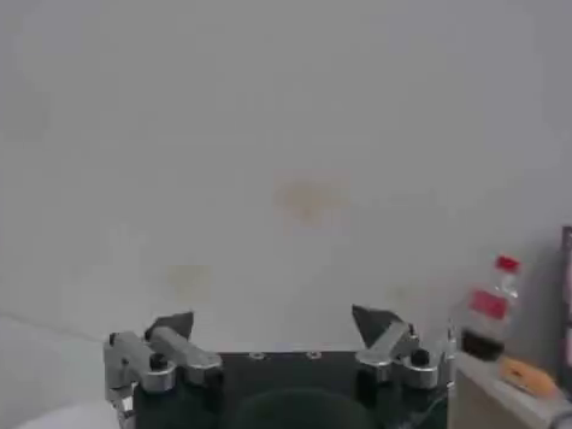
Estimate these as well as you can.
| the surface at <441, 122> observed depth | 66.5 cm |
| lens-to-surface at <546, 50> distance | 67.2 cm |
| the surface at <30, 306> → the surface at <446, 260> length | 70.5 cm |
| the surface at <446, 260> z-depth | 68.3 cm |
